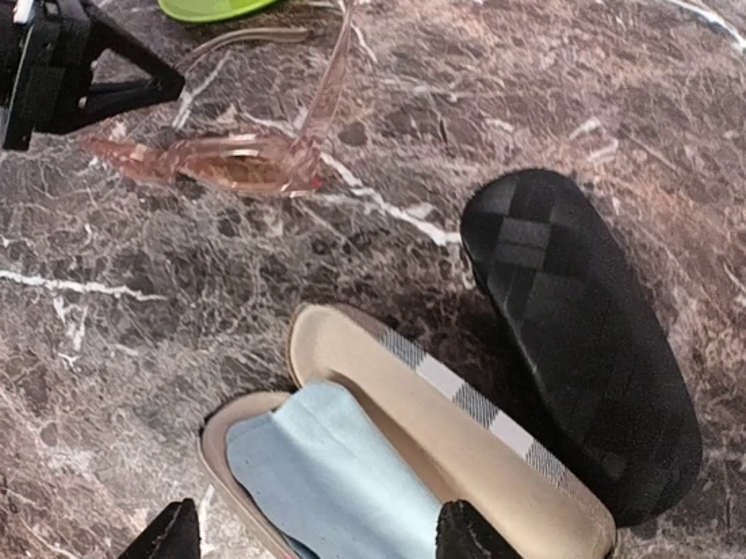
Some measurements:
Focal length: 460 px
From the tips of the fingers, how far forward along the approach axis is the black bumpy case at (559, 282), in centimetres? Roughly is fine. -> I'd say 9 cm.
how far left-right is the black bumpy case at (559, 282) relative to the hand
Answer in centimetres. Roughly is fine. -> 9 cm to the right, roughly.
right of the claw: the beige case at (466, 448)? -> Yes.
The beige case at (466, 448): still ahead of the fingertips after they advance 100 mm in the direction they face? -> No.
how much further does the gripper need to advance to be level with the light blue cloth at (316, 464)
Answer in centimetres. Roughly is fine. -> Approximately 8 cm.
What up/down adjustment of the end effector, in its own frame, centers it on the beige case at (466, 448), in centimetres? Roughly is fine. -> You'd move 3 cm down.
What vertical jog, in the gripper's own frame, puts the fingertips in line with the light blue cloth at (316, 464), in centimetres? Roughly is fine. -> Go 6 cm down.
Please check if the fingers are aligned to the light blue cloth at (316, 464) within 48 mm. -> No.
